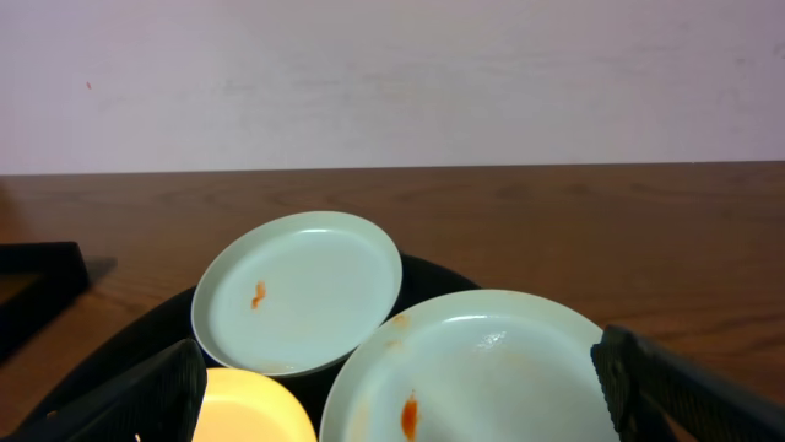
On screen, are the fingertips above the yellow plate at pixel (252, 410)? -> Yes
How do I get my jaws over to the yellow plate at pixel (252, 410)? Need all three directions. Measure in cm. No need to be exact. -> Left by 10 centimeters; down by 16 centimeters; forward by 12 centimeters
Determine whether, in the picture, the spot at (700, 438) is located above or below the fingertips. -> Below
